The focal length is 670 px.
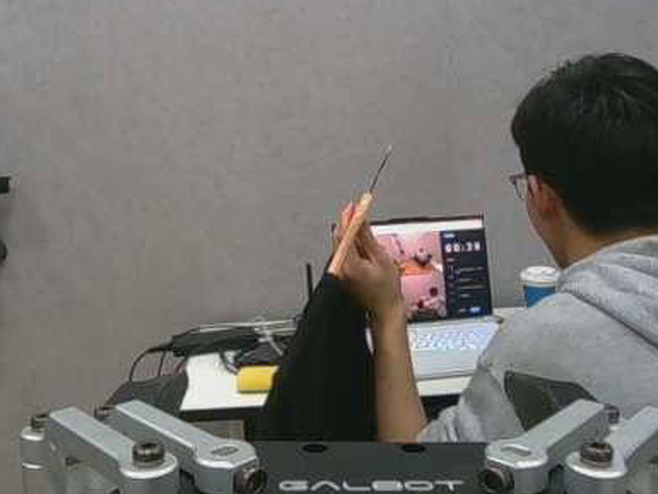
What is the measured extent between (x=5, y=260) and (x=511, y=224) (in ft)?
4.11

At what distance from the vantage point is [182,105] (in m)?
1.58

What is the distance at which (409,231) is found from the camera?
1.49 meters

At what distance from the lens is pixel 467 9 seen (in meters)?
1.59

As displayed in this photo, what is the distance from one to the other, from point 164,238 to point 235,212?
0.599 feet

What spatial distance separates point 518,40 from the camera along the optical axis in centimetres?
161.2

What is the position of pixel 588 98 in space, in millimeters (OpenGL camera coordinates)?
(275, 158, -711)

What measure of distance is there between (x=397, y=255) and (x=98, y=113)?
77.8cm

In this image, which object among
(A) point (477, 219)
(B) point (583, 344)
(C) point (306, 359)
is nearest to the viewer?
(B) point (583, 344)

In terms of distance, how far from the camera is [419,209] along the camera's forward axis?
166.8cm

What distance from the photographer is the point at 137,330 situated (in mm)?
1668

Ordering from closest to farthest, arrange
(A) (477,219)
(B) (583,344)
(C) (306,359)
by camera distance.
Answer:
(B) (583,344), (C) (306,359), (A) (477,219)

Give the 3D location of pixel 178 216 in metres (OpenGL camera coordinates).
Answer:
(-0.366, 0.075, -1.625)

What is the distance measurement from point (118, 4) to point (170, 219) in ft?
1.69

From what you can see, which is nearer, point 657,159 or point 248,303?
point 657,159

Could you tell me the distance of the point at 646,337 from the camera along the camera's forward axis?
619 millimetres

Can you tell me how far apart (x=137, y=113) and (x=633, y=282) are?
124.2cm

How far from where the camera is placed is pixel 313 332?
80.2cm

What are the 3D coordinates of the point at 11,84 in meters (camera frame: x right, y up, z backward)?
(-0.746, 0.381, -1.542)

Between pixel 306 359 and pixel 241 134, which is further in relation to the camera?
pixel 241 134

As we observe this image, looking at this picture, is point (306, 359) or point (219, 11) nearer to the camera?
point (306, 359)

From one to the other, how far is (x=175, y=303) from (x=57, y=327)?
0.30m

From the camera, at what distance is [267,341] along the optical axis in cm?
141.9
